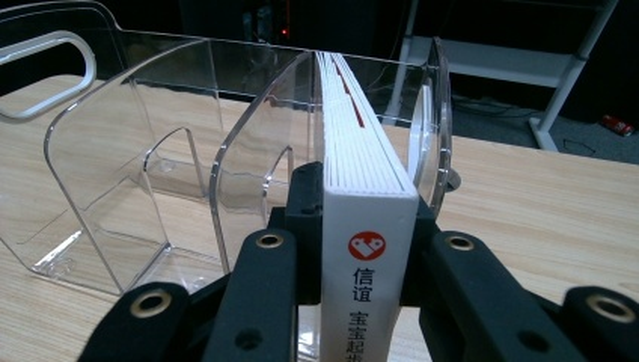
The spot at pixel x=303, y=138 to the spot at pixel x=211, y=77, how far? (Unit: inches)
about 3.4 in
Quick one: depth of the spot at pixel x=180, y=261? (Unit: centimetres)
about 23.4 cm
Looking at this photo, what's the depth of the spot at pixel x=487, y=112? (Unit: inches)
about 70.6 in
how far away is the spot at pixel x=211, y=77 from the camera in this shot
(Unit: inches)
about 9.9 in
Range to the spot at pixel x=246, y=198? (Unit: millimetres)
about 158 mm
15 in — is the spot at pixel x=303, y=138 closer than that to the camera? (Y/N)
Y
